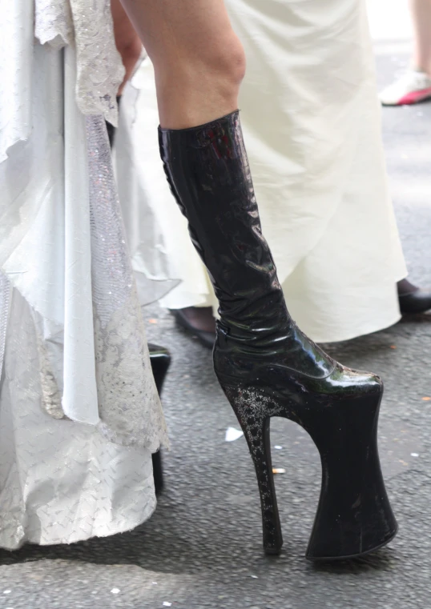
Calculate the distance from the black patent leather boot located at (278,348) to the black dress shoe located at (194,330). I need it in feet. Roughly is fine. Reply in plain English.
Taking depth into account, the black patent leather boot located at (278,348) and the black dress shoe located at (194,330) are 3ft apart.
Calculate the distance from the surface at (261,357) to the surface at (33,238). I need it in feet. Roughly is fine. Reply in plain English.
Taking depth into account, the surface at (261,357) and the surface at (33,238) are 1ft apart.
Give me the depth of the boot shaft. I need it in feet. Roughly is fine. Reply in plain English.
The depth at the boot shaft is 6ft.
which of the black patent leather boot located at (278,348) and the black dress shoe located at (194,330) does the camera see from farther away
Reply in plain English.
As for the black patent leather boot located at (278,348) and the black dress shoe located at (194,330), the farther away is the black dress shoe.
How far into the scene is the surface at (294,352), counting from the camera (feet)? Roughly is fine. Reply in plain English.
The depth at the surface at (294,352) is 6ft.
